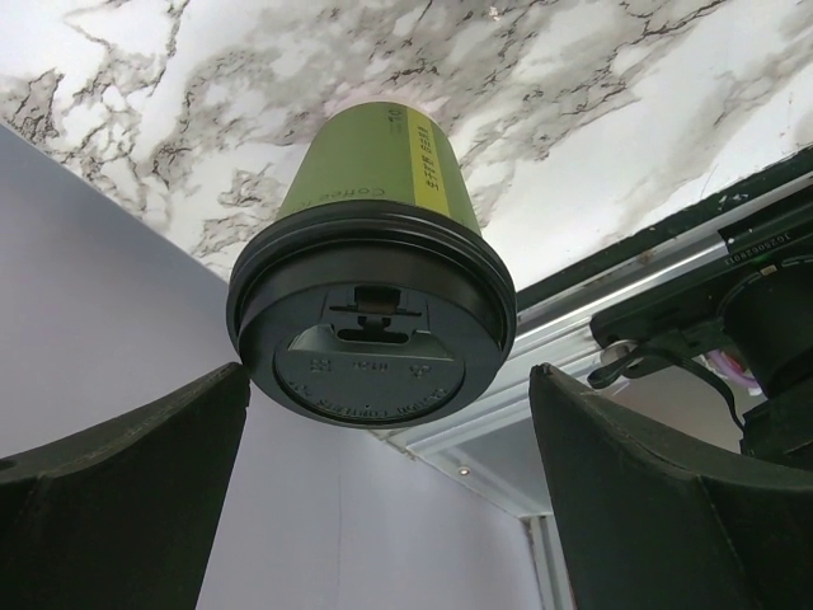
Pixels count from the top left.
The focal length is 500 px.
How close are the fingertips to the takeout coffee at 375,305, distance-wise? Roughly 32 millimetres.
